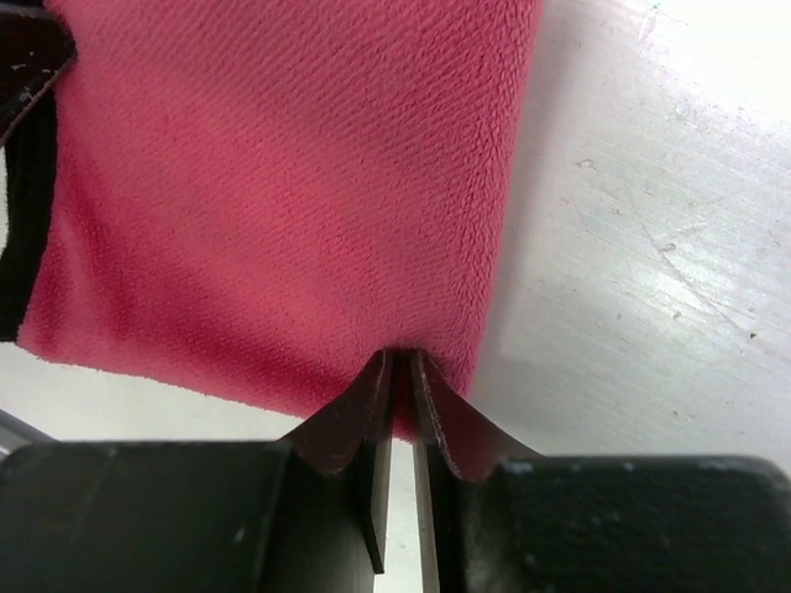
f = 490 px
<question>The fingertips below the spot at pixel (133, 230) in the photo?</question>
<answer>Yes</answer>
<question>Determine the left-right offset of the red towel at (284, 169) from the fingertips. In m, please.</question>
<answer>Left by 0.030 m</answer>
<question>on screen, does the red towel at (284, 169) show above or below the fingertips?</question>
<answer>Above</answer>
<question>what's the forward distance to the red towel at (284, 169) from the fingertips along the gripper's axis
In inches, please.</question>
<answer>~1.0 in</answer>
